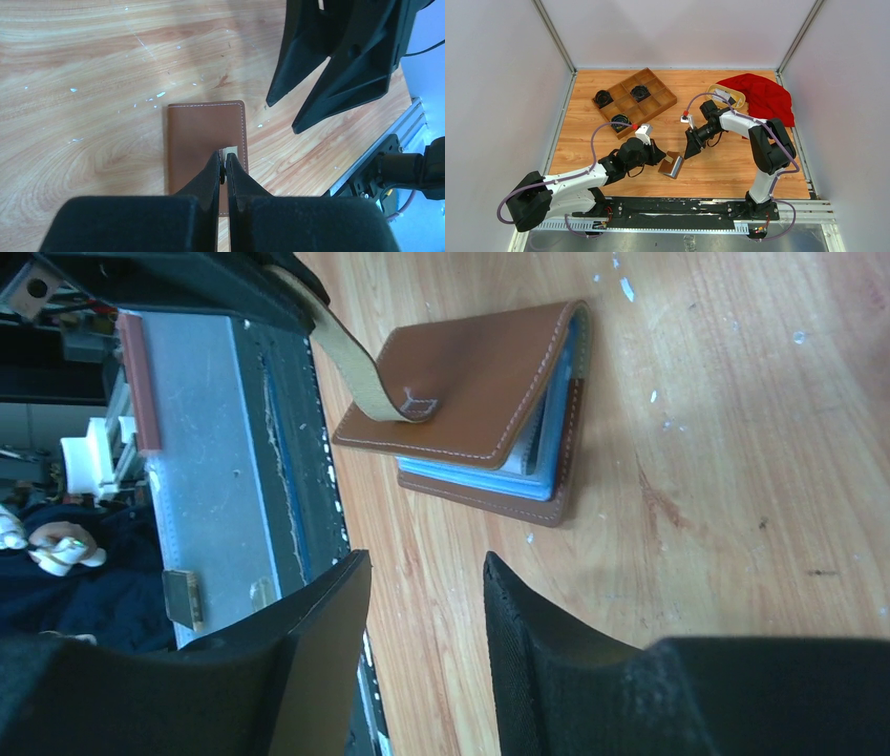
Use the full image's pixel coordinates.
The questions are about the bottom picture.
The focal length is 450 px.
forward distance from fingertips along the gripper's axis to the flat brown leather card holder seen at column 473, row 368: 6.9 centimetres.
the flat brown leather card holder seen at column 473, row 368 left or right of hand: Right.
